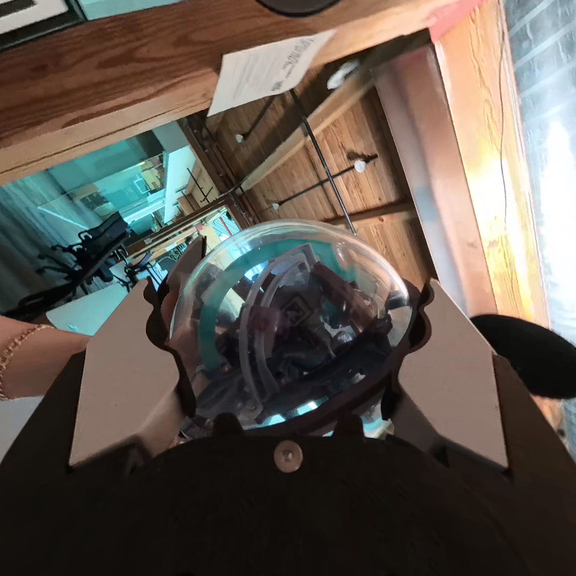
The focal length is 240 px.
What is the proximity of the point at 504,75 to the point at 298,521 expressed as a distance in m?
1.974

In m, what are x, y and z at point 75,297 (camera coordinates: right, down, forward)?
(-2.763, 0.123, 3.146)

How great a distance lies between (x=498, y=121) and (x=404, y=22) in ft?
2.446

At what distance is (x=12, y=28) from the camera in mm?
439

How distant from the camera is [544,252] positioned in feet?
4.403

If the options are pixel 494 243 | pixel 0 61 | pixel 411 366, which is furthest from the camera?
pixel 494 243

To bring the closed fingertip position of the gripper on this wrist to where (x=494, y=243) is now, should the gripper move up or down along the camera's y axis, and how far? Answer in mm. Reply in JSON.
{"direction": "up", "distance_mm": 299}

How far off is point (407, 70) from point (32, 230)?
4.534m

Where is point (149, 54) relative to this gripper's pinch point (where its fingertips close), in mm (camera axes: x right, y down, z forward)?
(-349, -572, 455)

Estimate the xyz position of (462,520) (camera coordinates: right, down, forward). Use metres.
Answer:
(0.030, 0.040, 0.042)

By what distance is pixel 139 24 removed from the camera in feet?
1.948

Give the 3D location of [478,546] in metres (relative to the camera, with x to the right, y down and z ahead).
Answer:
(0.031, 0.042, 0.039)

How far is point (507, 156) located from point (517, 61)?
52.6cm

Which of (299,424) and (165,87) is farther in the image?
(165,87)

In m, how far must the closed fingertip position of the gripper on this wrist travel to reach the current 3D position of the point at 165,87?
0.769

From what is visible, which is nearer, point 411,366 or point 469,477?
point 469,477

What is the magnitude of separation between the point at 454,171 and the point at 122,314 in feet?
6.731

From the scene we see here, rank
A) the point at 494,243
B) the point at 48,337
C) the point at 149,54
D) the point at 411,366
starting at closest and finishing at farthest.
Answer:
the point at 411,366 < the point at 48,337 < the point at 149,54 < the point at 494,243

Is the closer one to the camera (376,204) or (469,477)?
(469,477)

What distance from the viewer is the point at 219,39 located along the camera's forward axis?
0.677 meters

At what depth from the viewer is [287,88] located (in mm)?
1017

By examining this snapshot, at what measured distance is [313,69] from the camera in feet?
8.527

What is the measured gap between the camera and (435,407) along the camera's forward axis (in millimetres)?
62

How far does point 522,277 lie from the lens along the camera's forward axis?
5.592 ft

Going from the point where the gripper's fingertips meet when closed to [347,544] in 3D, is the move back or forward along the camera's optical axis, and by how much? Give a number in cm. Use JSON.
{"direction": "back", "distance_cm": 11.4}

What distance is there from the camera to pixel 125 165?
466.7 cm

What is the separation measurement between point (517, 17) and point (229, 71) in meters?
1.195
